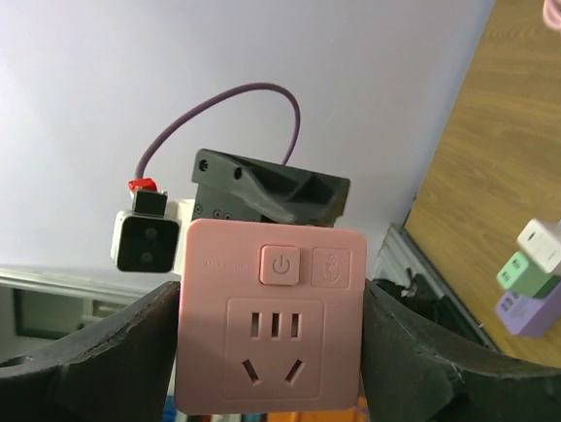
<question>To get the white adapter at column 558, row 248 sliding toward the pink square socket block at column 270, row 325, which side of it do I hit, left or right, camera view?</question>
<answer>Right.</answer>
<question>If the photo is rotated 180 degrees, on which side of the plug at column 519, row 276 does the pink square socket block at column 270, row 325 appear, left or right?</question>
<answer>Right.</answer>
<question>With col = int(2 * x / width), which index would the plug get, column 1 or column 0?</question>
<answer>Column 1.</answer>
